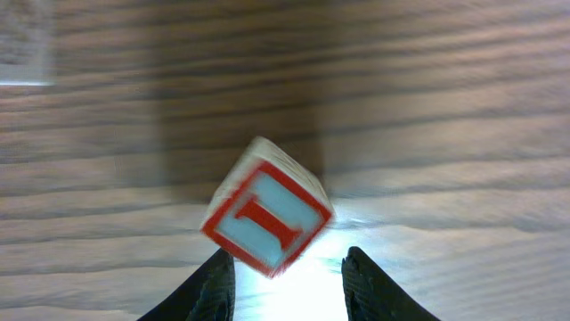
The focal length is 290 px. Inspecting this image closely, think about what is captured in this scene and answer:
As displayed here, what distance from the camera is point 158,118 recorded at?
0.340 ft

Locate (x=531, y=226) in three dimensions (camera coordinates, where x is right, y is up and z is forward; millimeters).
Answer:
(108, -29, 127)

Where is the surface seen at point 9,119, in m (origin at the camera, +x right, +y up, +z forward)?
(-0.097, 0.014, 0.100)

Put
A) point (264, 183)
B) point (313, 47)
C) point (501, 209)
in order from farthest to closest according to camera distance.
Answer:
1. point (501, 209)
2. point (313, 47)
3. point (264, 183)

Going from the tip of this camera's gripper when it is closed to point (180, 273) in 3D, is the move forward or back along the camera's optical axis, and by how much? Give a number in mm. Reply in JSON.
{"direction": "forward", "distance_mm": 24}

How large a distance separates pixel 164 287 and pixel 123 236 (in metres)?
0.028

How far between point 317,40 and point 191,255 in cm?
9.6

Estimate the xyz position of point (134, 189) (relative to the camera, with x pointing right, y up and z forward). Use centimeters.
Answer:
(-5.8, -1.1, 10.9)

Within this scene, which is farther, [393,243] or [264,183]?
[393,243]

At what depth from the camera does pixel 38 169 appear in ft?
0.344

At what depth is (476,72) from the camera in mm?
108

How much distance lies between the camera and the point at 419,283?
5.11 inches

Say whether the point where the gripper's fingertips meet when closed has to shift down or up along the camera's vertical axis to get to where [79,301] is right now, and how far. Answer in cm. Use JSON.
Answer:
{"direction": "down", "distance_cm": 2.5}

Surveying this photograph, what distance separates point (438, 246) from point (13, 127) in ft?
0.562

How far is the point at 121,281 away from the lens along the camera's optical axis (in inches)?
4.66

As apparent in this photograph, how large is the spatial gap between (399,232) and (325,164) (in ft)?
0.147

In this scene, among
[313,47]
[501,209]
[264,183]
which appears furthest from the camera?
[501,209]

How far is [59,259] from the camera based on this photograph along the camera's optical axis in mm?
114

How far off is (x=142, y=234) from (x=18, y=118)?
0.059 m

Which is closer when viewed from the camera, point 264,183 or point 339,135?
point 264,183

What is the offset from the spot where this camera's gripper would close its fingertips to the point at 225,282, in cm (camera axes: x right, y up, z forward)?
(-1.7, -0.1, -1.2)

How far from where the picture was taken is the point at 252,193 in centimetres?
8.0

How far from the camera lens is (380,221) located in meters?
0.120

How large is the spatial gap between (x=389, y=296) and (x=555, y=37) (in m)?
0.117

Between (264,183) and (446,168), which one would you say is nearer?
(264,183)

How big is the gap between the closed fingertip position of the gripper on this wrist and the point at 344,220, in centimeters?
3.5

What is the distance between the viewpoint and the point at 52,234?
111mm
